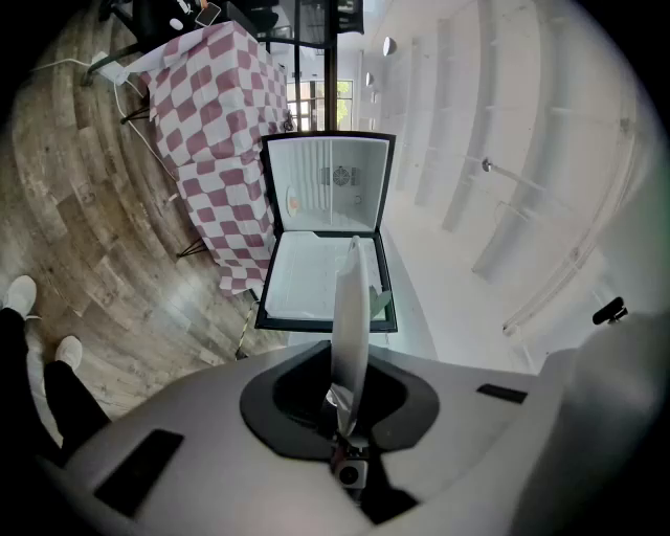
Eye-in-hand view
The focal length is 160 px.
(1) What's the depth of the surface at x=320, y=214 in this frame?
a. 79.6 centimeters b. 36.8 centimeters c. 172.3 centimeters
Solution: a
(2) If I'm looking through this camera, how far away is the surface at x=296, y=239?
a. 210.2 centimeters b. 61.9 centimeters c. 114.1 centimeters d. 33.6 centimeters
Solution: b
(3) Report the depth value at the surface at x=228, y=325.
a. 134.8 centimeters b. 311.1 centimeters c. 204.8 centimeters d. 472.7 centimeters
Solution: a
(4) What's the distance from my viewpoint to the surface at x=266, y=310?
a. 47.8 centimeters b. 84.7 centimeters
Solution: a
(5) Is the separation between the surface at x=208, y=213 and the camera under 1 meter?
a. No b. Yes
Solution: b
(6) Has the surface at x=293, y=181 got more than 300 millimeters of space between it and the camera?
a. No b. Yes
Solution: b
